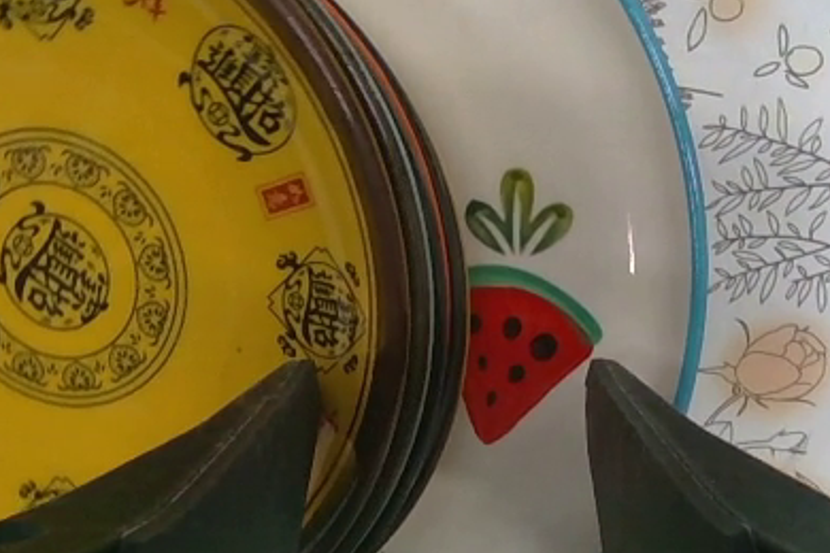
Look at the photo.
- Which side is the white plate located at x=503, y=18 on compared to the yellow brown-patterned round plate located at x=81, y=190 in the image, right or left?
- Right.
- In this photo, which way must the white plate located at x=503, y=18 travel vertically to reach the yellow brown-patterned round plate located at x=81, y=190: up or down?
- Down.
